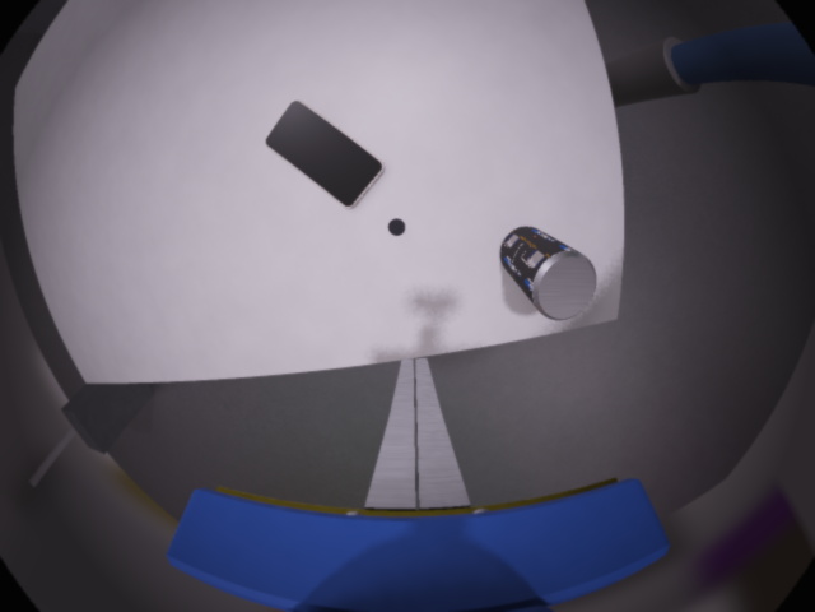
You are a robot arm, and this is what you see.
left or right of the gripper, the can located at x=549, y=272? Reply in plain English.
The can located at x=549, y=272 is positioned to the gripper's right.

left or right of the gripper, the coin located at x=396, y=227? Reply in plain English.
The coin located at x=396, y=227 is positioned to the gripper's left.

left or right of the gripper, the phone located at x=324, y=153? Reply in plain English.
The phone located at x=324, y=153 is positioned to the gripper's left.

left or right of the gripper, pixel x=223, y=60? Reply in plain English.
Pixel x=223, y=60 is positioned to the gripper's left.

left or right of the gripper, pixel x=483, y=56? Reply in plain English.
Pixel x=483, y=56 is positioned to the gripper's right.

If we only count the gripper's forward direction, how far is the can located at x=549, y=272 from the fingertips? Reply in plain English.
In the pointing direction, the distance still to close between the jaws and the can located at x=549, y=272 is 0.095 m.

